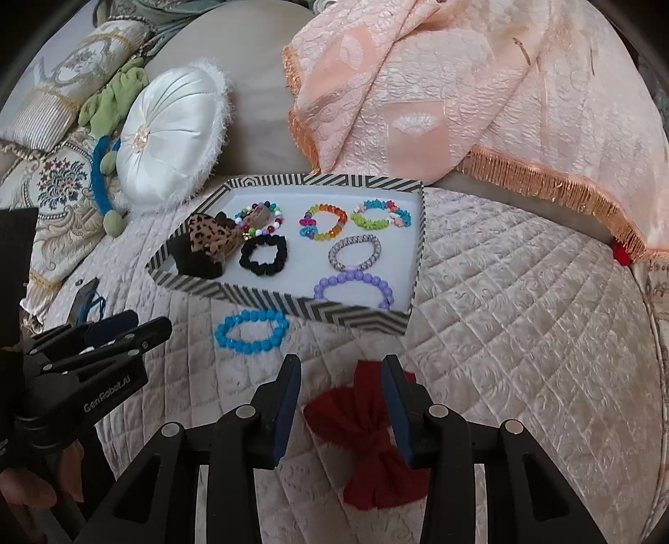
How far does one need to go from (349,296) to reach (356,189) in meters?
0.192

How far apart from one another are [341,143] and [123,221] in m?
0.544

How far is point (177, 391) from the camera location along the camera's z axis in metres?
0.196

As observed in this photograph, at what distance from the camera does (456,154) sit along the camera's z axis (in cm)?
31.0

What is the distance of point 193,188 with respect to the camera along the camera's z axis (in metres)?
0.430

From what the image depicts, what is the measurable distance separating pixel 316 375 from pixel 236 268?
0.169 meters

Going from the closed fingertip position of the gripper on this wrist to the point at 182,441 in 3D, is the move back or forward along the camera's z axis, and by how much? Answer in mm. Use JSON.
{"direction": "back", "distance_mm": 69}

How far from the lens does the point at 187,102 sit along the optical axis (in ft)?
1.099

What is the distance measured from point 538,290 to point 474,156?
22.1cm

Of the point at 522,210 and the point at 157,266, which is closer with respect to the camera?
the point at 157,266

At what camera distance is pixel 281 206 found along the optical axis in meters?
0.370

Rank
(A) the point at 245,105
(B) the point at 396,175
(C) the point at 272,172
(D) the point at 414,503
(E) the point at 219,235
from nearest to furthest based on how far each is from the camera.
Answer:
(D) the point at 414,503, (E) the point at 219,235, (B) the point at 396,175, (A) the point at 245,105, (C) the point at 272,172

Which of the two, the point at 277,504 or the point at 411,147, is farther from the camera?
the point at 411,147

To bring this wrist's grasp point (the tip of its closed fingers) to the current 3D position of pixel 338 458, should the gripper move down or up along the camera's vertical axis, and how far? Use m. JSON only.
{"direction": "down", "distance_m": 0.076}

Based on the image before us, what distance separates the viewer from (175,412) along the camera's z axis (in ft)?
0.595

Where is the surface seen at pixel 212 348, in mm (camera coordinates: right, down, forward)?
(-120, 50, 226)

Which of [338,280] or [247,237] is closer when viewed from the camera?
[338,280]

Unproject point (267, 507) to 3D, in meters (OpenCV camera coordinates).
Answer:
(-0.049, 0.148, 0.132)

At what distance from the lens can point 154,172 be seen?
0.386 meters

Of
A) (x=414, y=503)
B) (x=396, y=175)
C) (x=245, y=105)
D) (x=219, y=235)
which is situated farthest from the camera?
(x=245, y=105)

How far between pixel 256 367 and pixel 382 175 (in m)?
0.350

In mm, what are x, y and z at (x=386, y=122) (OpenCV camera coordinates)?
(78, -276, 337)

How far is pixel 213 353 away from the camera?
0.726 ft

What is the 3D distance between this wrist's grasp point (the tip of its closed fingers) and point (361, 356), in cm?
8.4

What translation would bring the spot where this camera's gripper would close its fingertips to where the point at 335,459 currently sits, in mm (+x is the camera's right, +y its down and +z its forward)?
(-2, 77, 26)

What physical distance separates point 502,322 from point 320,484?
0.697 ft

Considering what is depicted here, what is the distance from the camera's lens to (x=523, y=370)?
17.8cm
